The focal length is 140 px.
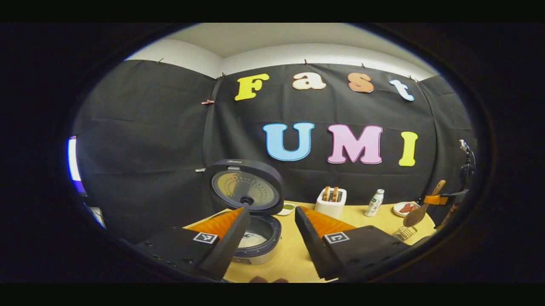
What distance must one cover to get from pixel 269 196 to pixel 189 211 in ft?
3.315

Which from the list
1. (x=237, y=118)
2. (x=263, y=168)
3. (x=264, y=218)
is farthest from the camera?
(x=237, y=118)

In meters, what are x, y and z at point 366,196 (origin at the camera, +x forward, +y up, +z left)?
(0.714, -0.316, -0.633)

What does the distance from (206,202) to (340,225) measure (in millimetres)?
1316

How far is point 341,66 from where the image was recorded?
70.0 centimetres

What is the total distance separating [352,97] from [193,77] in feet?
4.191

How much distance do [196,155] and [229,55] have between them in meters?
1.332

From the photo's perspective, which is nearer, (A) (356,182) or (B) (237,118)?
(A) (356,182)

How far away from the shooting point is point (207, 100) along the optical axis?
1.047m

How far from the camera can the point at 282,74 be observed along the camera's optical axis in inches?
33.15

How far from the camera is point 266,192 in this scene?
381 mm

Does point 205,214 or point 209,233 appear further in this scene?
point 205,214

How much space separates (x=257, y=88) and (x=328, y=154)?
74.7cm

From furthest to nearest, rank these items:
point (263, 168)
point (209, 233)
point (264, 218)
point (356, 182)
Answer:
point (356, 182), point (264, 218), point (263, 168), point (209, 233)

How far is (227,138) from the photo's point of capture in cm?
100.8

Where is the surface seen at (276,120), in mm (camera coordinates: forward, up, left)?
(883, 269, -23)

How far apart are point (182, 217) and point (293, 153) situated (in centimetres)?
110.9

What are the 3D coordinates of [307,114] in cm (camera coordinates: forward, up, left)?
(82.5, 30.0, -22.4)

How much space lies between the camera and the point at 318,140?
82.6cm

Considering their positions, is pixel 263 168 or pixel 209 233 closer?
pixel 209 233

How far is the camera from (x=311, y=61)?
793 mm

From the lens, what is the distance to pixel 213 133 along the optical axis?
1079 millimetres

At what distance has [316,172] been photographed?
0.855 meters
